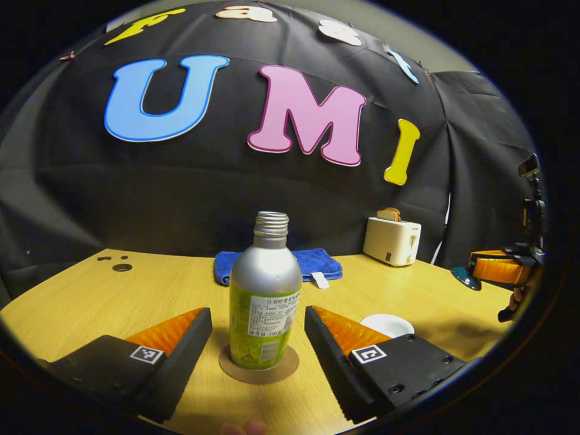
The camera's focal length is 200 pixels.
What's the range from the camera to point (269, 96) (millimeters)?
450 mm.
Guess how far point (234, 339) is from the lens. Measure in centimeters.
15.4 cm.
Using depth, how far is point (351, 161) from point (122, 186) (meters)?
0.696 m.
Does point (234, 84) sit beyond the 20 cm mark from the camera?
Yes.
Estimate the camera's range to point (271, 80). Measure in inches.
17.2 in.
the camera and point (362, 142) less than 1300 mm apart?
Yes.
